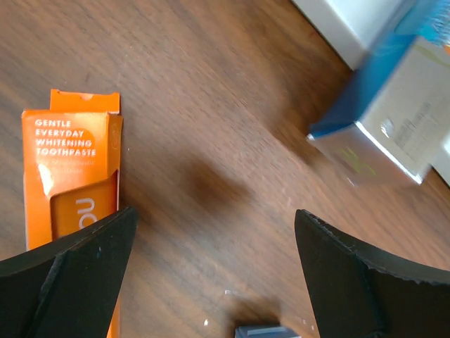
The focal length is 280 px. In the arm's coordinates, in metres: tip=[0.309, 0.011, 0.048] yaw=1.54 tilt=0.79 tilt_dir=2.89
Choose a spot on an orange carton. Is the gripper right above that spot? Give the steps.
Orange carton: pixel (71, 139)
Where the gripper would land: (204, 204)
Error right in the picture ~ -0.069 m
Error up in the picture ~ 0.040 m
Picture right, in the arm's axes = (cos(yaw), sin(yaw)) = (cos(1.54), sin(1.54)) = (0.031, 1.000)
Picture up, in the arm's axes = (-sin(yaw), cos(yaw)) = (-1.000, 0.031)
Move = error right * picture right + error up * picture up = -0.069 * (0.031, 1.000) + 0.040 * (-1.000, 0.031) = (-0.042, -0.068) m
Target = tip + move = (0.309, 0.011) + (-0.042, -0.068) = (0.267, -0.057) m
Distance to move = sqrt((-0.042)**2 + (-0.068)**2) = 0.080 m
Lined up (within 0.02 m)? 0.080 >= 0.02, so no
